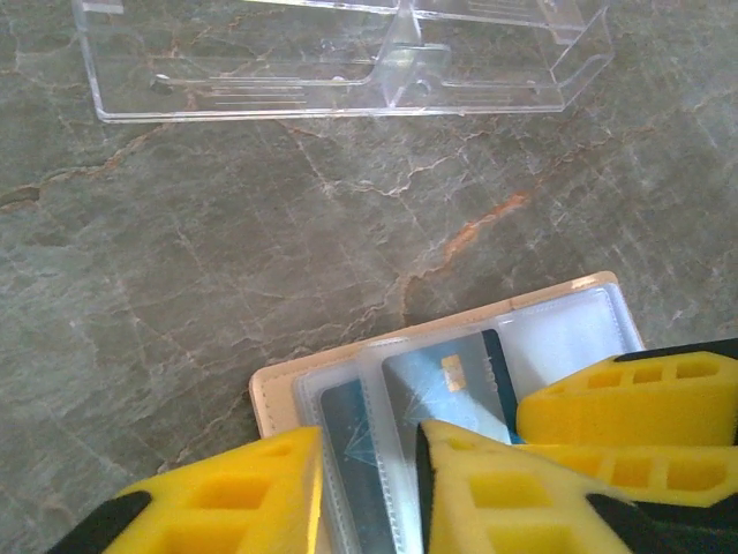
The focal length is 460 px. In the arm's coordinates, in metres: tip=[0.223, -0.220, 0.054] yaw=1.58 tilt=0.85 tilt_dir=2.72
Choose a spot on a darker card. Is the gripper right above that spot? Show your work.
Darker card: pixel (345, 431)
Where the gripper would land: (306, 438)
Gap right in the image ≈ 0.008 m
Gap up in the image ≈ 0.003 m
Image right, in the arm's axes = (cos(yaw), sin(yaw)) = (cos(1.58), sin(1.58)) = (-0.009, 1.000)
Image up, in the arm's axes = (-sin(yaw), cos(yaw)) = (-1.000, -0.009)
Move = gap right · image right + gap up · image up = 0.008 · (-0.009, 1.000) + 0.003 · (-1.000, -0.009) = (-0.003, 0.008) m
New position = tip + move = (0.223, -0.220) + (-0.003, 0.008) = (0.220, -0.212) m
Length of the move = √((-0.003)² + 0.008²) = 0.009 m
Lined up (within 0.02 m)? 0.009 < 0.02, so yes
